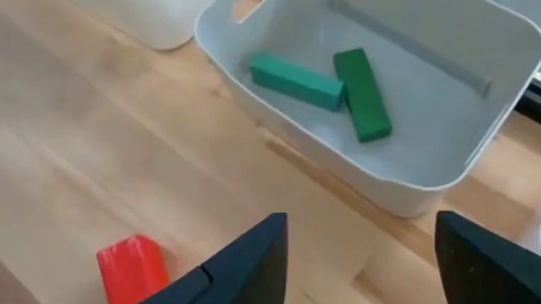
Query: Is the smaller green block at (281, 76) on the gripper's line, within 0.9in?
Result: No.
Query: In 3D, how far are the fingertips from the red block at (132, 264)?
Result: ~8.0in.
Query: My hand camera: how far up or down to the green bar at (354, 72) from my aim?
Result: Up 0.1in.
